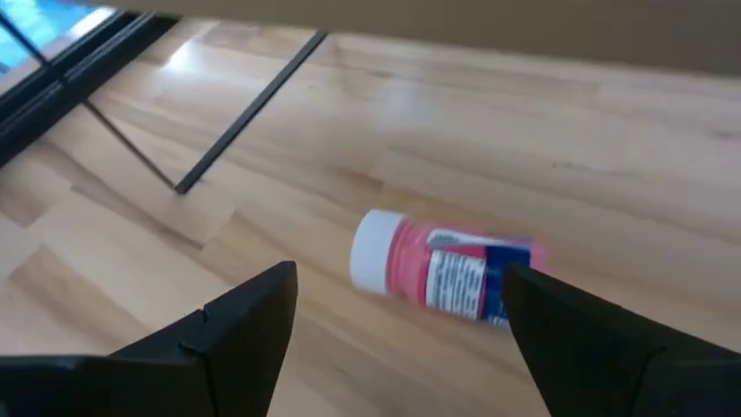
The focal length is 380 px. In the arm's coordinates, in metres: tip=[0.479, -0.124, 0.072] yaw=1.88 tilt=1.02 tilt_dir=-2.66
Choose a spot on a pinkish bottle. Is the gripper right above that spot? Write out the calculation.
Pinkish bottle: at (428, 262)
Going straight down, the gripper lands at: (437, 352)
Error right in the picture ~ 0.003 m
Error up in the picture ~ 0.027 m
Picture right, in the arm's axes = (cos(yaw), sin(yaw)) = (cos(1.88), sin(1.88)) = (-0.304, 0.953)
Picture up, in the arm's axes = (-sin(yaw), cos(yaw)) = (-0.953, -0.304)
Move = error right * picture right + error up * picture up = 0.003 * (-0.304, 0.953) + 0.027 * (-0.953, -0.304) = (-0.027, -0.005) m
Goal = tip + move = (0.479, -0.124) + (-0.027, -0.005) = (0.452, -0.129) m
Distance to move = sqrt((-0.027)**2 + (-0.005)**2) = 0.027 m
Lined up (within 0.02 m)? 0.027 >= 0.02, so no
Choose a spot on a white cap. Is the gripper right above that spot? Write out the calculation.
White cap: at (379, 225)
Going straight down, the gripper lands at: (437, 352)
Error right in the picture ~ -0.018 m
Error up in the picture ~ 0.049 m
Picture right, in the arm's axes = (cos(yaw), sin(yaw)) = (cos(1.88), sin(1.88)) = (-0.304, 0.953)
Picture up, in the arm's axes = (-sin(yaw), cos(yaw)) = (-0.953, -0.304)
Move = error right * picture right + error up * picture up = -0.018 * (-0.304, 0.953) + 0.049 * (-0.953, -0.304) = (-0.041, -0.032) m
Goal = tip + move = (0.479, -0.124) + (-0.041, -0.032) = (0.438, -0.156) m
Distance to move = sqrt((-0.041)**2 + (-0.032)**2) = 0.052 m
Lined up (within 0.02 m)? 0.052 >= 0.02, so no
